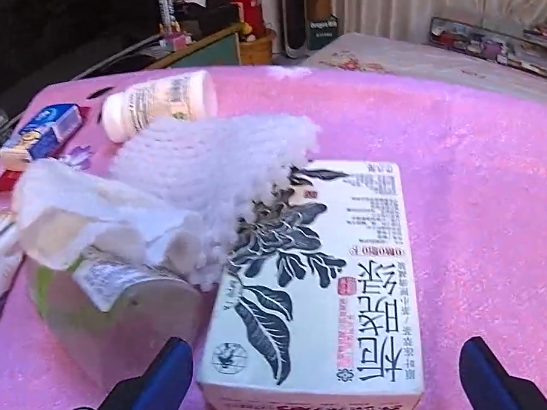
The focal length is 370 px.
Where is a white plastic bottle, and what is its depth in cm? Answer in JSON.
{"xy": [185, 95], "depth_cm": 23.1}
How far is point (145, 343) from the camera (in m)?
0.126
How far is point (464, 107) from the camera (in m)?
0.248
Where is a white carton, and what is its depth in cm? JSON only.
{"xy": [313, 333], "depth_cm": 12.0}
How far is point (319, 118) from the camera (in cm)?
25.3
